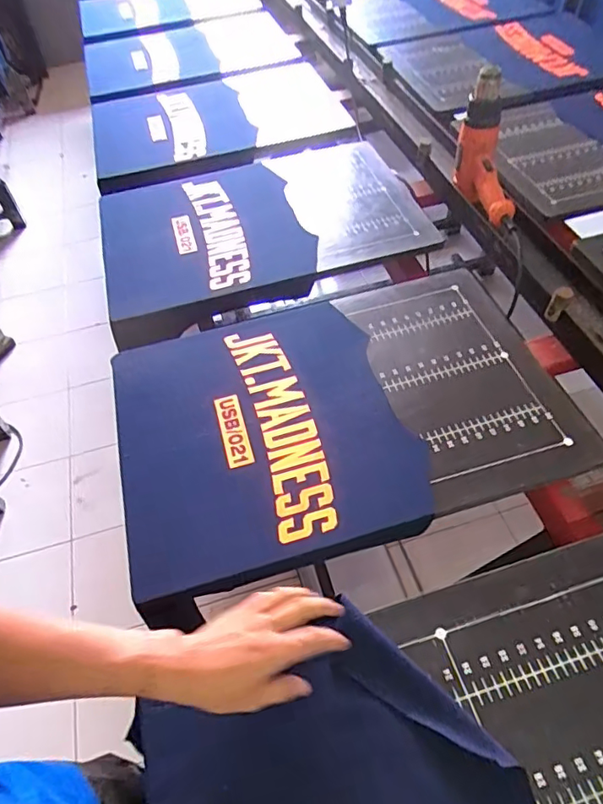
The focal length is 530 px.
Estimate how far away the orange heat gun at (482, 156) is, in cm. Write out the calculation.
Edge pixels: (481, 68), (498, 229)
Physical size ~ 27.3 cm
Size in the image = sqrt((498 - 481)**2 + (229 - 68)**2) = 162 px
Depth = focal length * physical size / size in the image = 530 * 27.3 / 162 = 89.3 cm
